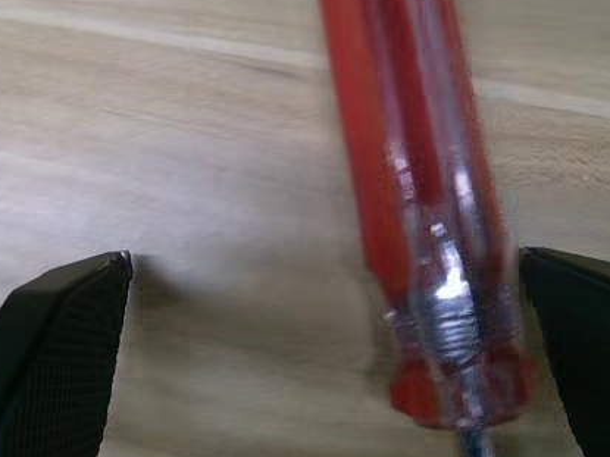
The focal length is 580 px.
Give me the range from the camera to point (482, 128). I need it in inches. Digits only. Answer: 4.3
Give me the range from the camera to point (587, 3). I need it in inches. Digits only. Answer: 4.3
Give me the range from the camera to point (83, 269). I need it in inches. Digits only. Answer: 3.3
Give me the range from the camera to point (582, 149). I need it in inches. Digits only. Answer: 4.3
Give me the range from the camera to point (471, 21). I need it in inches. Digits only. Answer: 4.3
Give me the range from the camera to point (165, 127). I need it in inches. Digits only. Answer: 4.3
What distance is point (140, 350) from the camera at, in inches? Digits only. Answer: 4.2
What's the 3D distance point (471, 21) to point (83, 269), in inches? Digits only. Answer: 3.3
